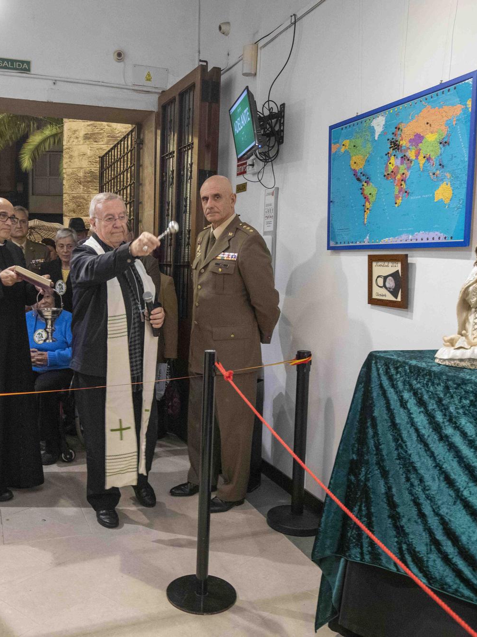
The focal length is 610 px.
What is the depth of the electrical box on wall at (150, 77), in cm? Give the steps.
Edge pixels: (131, 74), (168, 79)
True size ≈ 29.1 cm
Size in pixels = √((168 − 131)² + (79 − 74)²) = 37 px
Distance from the camera = focal length × true size ÷ size in pixels = 610 × 29.1 ÷ 37 = 479.8 cm
